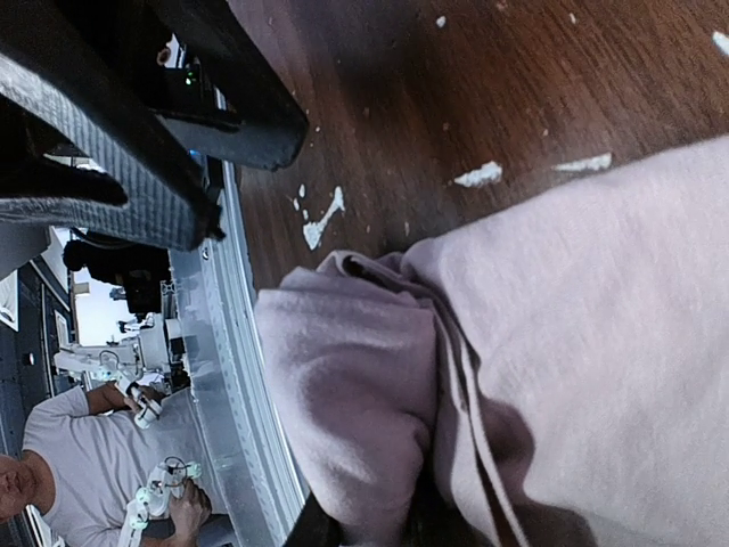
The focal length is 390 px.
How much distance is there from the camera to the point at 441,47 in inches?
2.88

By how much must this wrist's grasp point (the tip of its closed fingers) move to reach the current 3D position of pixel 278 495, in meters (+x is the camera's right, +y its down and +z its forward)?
(-0.065, 0.101, 0.141)

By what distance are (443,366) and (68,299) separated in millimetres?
3486

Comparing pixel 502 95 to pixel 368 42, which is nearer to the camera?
pixel 502 95

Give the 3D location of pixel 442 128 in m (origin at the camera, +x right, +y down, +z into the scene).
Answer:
(0.015, -0.030, 0.077)

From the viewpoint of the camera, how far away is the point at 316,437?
2.93 inches

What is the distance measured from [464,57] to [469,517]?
0.300 feet

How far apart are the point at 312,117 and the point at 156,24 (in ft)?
0.203

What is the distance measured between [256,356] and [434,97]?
183mm

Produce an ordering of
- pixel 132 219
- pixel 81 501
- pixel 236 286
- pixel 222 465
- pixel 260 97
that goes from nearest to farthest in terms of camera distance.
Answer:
pixel 132 219 < pixel 260 97 < pixel 236 286 < pixel 222 465 < pixel 81 501

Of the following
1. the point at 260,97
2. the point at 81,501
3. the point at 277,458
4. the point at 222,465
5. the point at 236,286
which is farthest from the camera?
the point at 81,501

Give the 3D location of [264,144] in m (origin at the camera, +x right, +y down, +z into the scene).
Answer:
(-0.026, -0.032, 0.091)

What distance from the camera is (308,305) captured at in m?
0.084

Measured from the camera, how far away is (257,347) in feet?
0.695

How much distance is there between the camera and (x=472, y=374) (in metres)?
0.069

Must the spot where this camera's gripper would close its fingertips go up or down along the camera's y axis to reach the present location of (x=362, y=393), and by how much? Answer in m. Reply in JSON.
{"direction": "up", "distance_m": 0.029}

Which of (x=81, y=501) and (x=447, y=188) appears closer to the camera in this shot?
(x=447, y=188)

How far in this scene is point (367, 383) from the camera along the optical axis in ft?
0.255

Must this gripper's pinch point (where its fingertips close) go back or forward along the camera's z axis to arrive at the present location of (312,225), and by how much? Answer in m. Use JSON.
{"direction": "forward", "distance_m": 0.042}

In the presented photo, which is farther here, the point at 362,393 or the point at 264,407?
the point at 264,407

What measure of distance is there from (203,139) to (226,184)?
0.151m

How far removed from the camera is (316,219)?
13.1 cm

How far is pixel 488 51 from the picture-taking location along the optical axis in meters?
0.063

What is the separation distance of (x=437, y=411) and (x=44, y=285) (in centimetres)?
358.6

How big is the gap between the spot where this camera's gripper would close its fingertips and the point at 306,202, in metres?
0.094

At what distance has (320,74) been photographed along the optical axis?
0.388 feet

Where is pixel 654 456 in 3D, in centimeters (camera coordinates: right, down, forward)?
(4.1, 2.6, 4.0)
